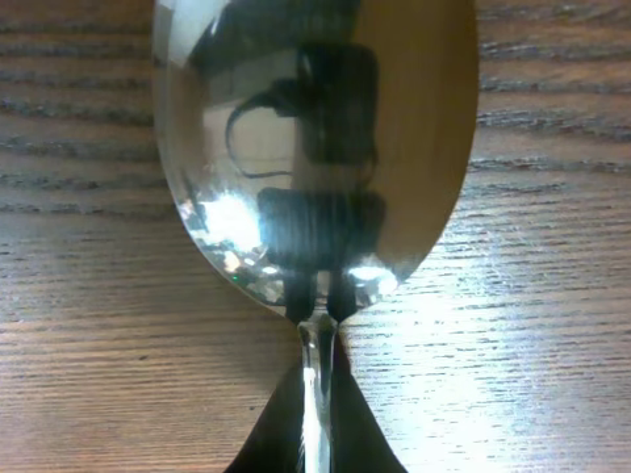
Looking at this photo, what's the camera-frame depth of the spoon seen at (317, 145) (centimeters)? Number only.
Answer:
6.3
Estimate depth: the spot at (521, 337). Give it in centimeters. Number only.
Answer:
8.9
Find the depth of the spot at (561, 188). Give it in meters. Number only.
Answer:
0.071
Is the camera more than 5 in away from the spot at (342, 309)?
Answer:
no
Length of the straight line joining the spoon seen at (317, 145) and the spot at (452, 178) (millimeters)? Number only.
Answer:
22
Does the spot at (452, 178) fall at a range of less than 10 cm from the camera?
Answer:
yes
